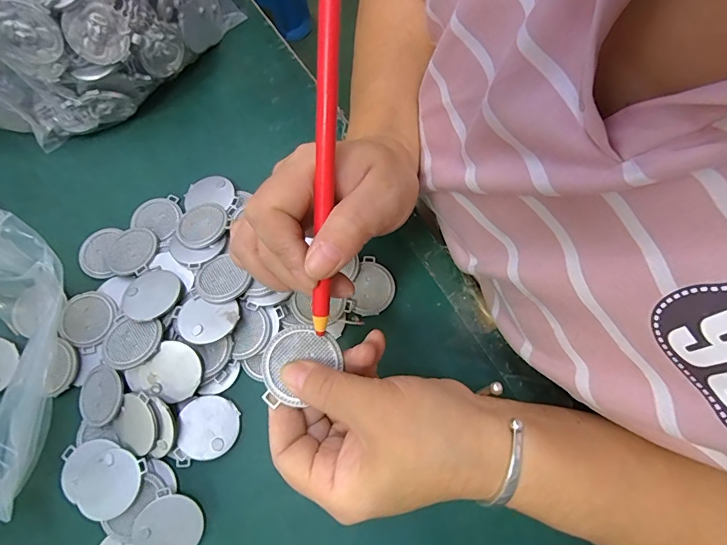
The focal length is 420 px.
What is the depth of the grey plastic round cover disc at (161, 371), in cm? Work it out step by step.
Edge pixels: (124, 373), (202, 373)
Real size ≈ 5.3 cm
Size in pixels = 202 - 124 = 78 px
Depth = focal length × real size / size in pixels = 420 × 5.3 / 78 = 28.5 cm
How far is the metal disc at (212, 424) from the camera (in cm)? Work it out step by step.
Edge pixels: (207, 395), (207, 461)
Real size ≈ 4.5 cm
Size in pixels = 461 - 395 = 66 px
Depth = focal length × real size / size in pixels = 420 × 4.5 / 66 = 28.6 cm
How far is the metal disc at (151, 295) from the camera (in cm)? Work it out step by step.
Edge pixels: (122, 295), (179, 295)
Real size ≈ 4.0 cm
Size in pixels = 179 - 122 = 57 px
Depth = focal length × real size / size in pixels = 420 × 4.0 / 57 = 29.5 cm
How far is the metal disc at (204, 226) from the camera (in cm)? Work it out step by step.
Edge pixels: (177, 226), (227, 226)
Real size ≈ 3.8 cm
Size in pixels = 227 - 177 = 50 px
Depth = focal length × real size / size in pixels = 420 × 3.8 / 50 = 31.9 cm
